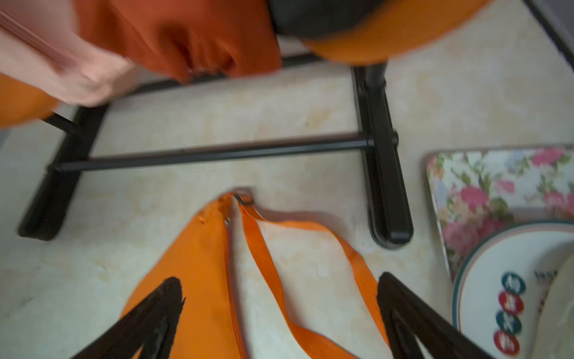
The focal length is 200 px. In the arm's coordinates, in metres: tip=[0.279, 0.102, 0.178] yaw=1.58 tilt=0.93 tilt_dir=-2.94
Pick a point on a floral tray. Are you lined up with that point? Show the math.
Floral tray: at (497, 188)
Where the gripper would land, going straight down: (318, 281)
Offset right in the image ≈ 0.204 m
Offset up in the image ≈ 0.089 m
Image right, in the arm's axes = (cos(yaw), sin(yaw)) = (cos(1.58), sin(1.58)) = (-0.009, 1.000)
Image up, in the arm's axes = (-sin(yaw), cos(yaw)) = (-1.000, -0.009)
Move = offset right × image right + offset up × image up = 0.204 × (-0.009, 1.000) + 0.089 × (-1.000, -0.009) = (-0.091, 0.203) m
Goal = tip + move = (0.279, 0.102) + (-0.091, 0.203) = (0.188, 0.305) m
Distance to move = √((-0.091)² + 0.203²) = 0.222 m
Lined up (within 0.02 m)? 0.222 ≥ 0.02, so no
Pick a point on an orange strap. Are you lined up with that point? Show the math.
Orange strap: at (315, 344)
Where the gripper would land, going straight down: (318, 281)
Offset right in the image ≈ -0.006 m
Offset up in the image ≈ -0.055 m
Image right, in the arm's axes = (cos(yaw), sin(yaw)) = (cos(1.58), sin(1.58)) = (-0.009, 1.000)
Image up, in the arm's axes = (-sin(yaw), cos(yaw)) = (-1.000, -0.009)
Move = offset right × image right + offset up × image up = -0.006 × (-0.009, 1.000) + (-0.055) × (-1.000, -0.009) = (0.055, -0.006) m
Goal = tip + move = (0.279, 0.102) + (0.055, -0.006) = (0.334, 0.096) m
Distance to move = √(0.055² + (-0.006)²) = 0.055 m
Lined up (within 0.02 m)? 0.055 ≥ 0.02, so no
